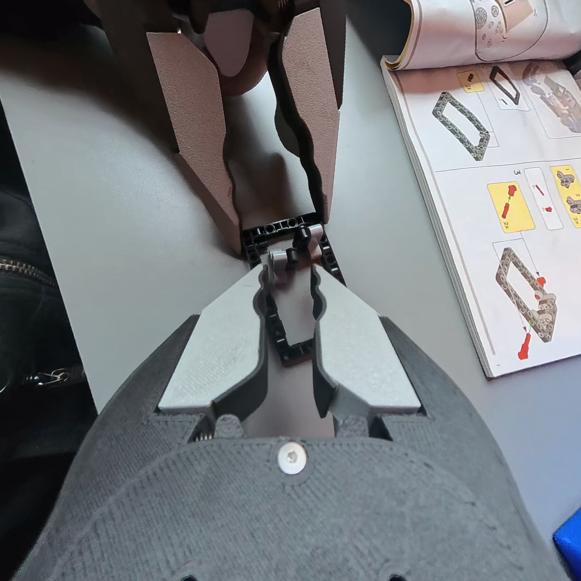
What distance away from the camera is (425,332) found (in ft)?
0.549

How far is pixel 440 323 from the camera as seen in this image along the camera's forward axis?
0.170 metres

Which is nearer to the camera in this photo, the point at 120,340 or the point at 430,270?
the point at 120,340

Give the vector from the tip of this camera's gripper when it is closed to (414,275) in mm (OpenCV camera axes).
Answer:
(90, 3, 23)

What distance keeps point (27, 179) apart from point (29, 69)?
89 mm

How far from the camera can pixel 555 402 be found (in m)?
0.167

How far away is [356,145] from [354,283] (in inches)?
4.47

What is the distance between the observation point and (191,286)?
0.155m

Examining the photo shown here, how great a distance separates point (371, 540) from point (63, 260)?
196 mm

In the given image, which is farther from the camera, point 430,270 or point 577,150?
point 577,150

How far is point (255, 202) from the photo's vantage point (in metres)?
0.173

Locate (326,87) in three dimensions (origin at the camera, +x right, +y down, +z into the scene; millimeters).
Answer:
(18, -104, 125)

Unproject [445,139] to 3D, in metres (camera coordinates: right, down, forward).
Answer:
(0.127, -0.124, 0.199)

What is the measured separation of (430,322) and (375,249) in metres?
0.063

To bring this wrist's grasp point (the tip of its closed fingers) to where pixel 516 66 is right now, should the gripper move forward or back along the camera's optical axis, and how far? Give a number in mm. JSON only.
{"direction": "forward", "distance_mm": 76}

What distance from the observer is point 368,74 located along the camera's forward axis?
0.691ft

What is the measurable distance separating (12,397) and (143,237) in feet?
0.380

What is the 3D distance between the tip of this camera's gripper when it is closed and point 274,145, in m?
0.101

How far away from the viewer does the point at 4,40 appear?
175 mm

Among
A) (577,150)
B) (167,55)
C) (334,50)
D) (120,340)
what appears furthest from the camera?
(577,150)

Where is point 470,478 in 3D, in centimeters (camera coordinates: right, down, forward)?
(3.7, 3.9, 5.1)

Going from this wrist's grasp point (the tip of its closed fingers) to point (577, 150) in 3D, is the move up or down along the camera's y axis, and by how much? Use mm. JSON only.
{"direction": "up", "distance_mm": 110}

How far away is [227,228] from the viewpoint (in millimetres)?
143

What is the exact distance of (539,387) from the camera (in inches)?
6.62

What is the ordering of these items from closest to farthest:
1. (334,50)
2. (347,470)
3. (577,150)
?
(347,470), (334,50), (577,150)

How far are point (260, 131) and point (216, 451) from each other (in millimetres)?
205
